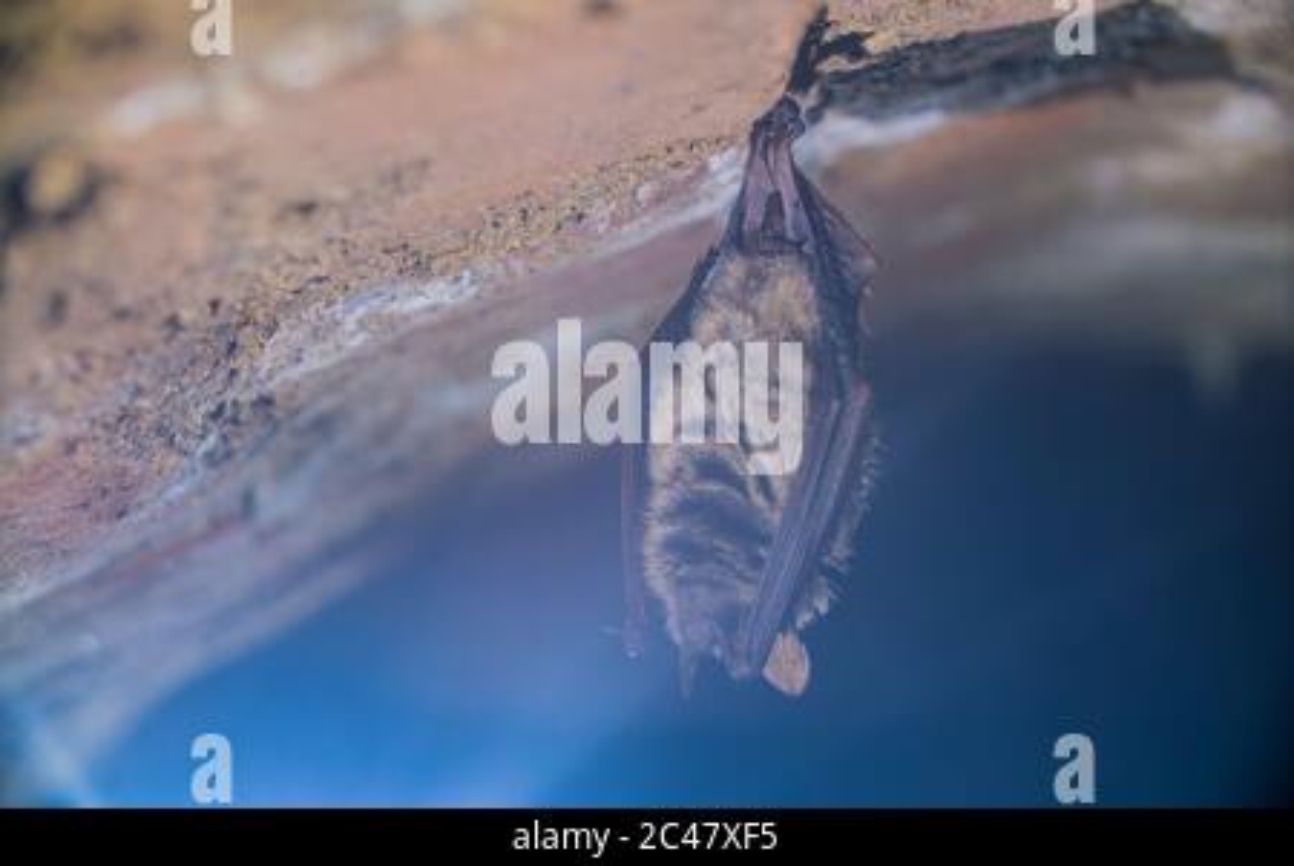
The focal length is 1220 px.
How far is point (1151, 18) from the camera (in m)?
0.140
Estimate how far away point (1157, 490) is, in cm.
19.1
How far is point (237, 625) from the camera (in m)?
0.170
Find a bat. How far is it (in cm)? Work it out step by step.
Pixel: (708, 493)
Opposite edges: (685, 689), (823, 27)
Size in the image = sqrt((823 - 685)**2 + (689 - 27)**2) = 676 px
Physical size ~ 8.3 cm
Distance = focal length * physical size / size in the image = 1220 * 8.3 / 676 = 15.0 cm
